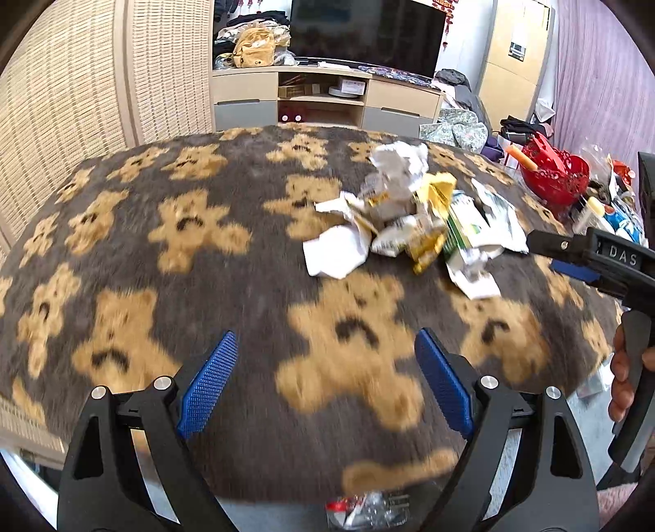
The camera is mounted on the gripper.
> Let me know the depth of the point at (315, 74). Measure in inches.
47.6 inches
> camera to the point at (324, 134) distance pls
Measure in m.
0.427 metres
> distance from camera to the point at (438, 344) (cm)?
9.4 centimetres
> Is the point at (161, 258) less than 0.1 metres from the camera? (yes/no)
no
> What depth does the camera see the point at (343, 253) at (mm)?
208 millimetres
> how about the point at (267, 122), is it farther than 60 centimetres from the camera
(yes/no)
yes
